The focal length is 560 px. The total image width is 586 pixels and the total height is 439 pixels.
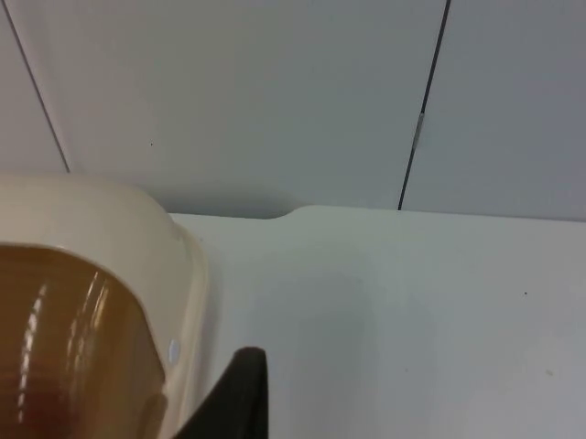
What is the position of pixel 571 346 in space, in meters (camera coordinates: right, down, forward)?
(0.271, 0.108, 0.546)

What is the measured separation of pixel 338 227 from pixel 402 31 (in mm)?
234

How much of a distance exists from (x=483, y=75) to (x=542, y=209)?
210mm

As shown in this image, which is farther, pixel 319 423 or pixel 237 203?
pixel 237 203

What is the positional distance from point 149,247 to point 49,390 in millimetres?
101

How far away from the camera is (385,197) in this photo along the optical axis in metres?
0.653

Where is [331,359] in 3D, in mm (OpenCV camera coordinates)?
(38, 119, 531)

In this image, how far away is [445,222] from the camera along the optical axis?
653 mm

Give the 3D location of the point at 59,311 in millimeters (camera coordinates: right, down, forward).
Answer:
(-123, 40, 298)

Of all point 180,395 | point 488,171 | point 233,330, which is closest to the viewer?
point 180,395

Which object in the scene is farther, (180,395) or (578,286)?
(578,286)

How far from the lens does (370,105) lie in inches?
21.80

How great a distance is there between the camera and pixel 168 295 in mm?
369

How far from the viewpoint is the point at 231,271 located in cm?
60.1

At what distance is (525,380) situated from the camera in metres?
0.520

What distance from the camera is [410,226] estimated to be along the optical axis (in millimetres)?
648

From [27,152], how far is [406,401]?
0.499 meters

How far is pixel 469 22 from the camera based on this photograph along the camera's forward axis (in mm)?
479

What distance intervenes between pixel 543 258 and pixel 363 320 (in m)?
0.222

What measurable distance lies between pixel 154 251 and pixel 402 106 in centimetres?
30.8

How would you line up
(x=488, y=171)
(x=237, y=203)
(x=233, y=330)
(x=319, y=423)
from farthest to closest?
(x=237, y=203) → (x=488, y=171) → (x=233, y=330) → (x=319, y=423)

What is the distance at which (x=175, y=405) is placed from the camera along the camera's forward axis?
36.5 centimetres

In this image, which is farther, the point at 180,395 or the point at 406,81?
the point at 406,81
